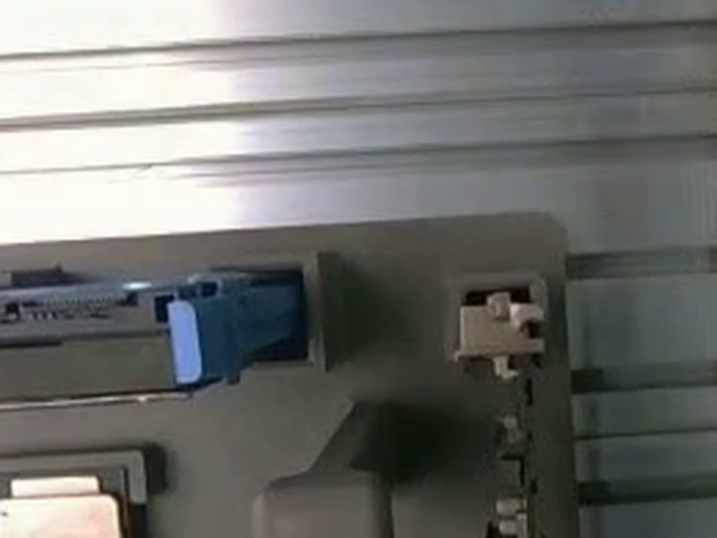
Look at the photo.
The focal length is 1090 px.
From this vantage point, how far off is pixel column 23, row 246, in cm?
38.5
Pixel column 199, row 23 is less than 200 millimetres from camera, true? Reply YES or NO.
NO
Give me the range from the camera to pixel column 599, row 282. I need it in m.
0.371
